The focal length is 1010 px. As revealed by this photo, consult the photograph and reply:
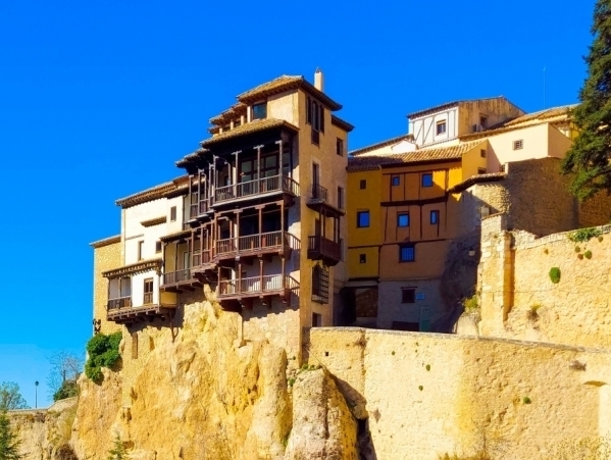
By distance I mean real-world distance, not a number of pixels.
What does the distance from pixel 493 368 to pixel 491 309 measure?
7.08 metres

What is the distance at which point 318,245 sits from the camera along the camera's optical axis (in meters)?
46.5

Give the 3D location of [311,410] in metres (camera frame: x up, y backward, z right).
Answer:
(-7.45, -41.64, 0.25)

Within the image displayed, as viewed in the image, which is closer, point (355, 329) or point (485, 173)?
point (355, 329)

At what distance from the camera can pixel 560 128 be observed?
55130mm

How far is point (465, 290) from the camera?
48.6 meters

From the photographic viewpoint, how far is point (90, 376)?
198ft

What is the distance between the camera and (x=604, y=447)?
34747 millimetres

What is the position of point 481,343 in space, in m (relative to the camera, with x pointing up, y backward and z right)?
(-4.23, -37.81, 6.60)

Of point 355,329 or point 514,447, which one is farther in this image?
point 355,329

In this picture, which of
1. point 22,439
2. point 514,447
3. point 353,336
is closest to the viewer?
point 514,447

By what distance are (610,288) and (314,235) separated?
13.9 meters

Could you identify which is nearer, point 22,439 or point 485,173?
point 485,173

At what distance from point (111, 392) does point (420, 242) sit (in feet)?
66.8

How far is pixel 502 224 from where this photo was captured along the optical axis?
4751 centimetres

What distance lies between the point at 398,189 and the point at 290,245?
32.5 ft

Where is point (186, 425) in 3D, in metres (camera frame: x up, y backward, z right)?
(-9.76, -50.25, -5.95)

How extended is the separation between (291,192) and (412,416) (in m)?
12.1

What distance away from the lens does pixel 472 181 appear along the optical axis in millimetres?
50499

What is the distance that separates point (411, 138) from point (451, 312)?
20.2 m

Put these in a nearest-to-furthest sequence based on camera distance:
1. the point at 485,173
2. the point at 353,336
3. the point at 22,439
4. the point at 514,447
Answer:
the point at 514,447 < the point at 353,336 < the point at 485,173 < the point at 22,439

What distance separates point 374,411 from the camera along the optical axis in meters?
41.9

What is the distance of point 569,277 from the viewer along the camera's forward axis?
4109cm
